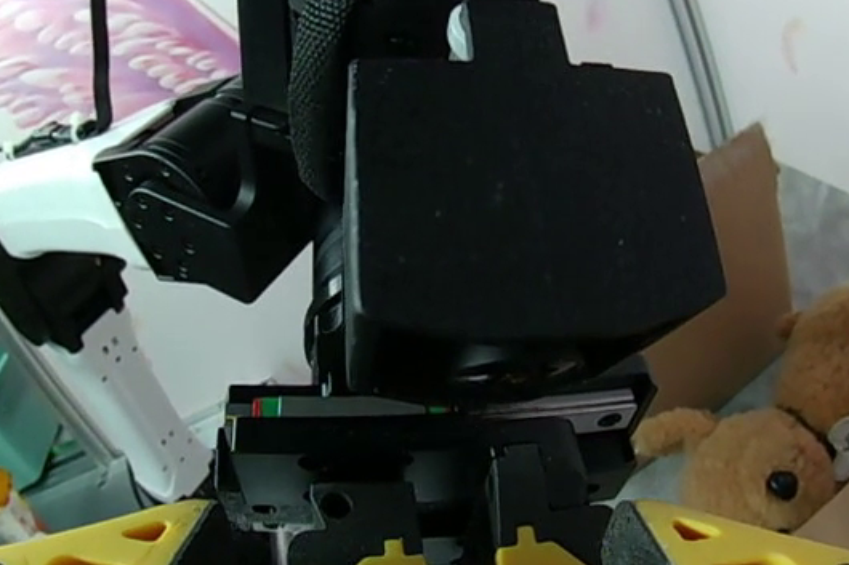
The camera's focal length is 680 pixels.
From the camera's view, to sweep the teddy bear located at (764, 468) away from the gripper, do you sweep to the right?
Yes.

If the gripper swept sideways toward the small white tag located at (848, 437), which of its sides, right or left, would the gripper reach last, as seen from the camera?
Right.

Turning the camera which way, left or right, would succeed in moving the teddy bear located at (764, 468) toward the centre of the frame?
Right.

